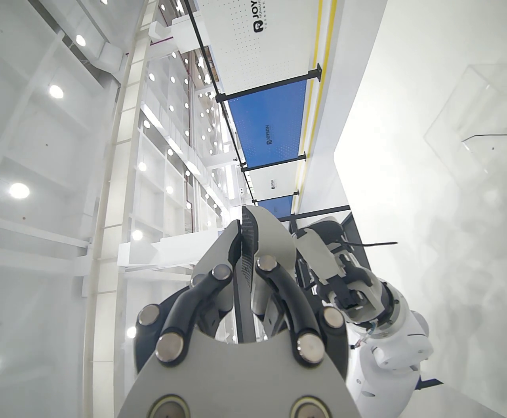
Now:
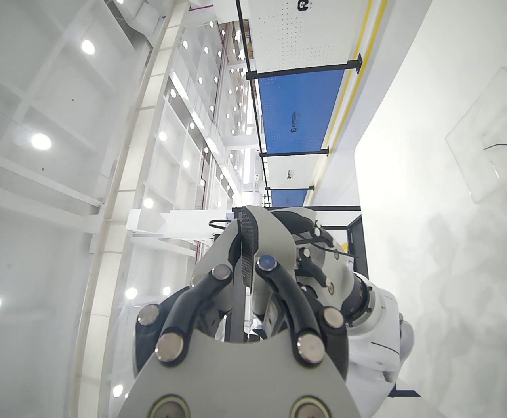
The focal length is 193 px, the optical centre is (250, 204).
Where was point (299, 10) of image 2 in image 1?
[255, 31]
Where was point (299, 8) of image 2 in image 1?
[255, 30]
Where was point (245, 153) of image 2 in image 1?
[226, 170]
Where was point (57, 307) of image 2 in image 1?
[57, 363]
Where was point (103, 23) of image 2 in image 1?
[68, 66]
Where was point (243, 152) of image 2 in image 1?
[224, 170]
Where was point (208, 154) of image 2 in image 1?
[190, 176]
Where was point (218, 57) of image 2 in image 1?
[185, 85]
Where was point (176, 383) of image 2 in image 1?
on the gripper
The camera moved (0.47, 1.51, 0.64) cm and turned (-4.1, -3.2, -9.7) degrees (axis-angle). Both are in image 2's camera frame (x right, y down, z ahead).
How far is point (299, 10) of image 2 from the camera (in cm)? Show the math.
In image 1: (255, 31)
Lens distortion: too large to triangulate
Depth by eye ≈ 118.8 cm
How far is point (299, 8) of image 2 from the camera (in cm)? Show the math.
In image 1: (255, 30)
Lens distortion: too large to triangulate
Depth by eye ≈ 118.1 cm
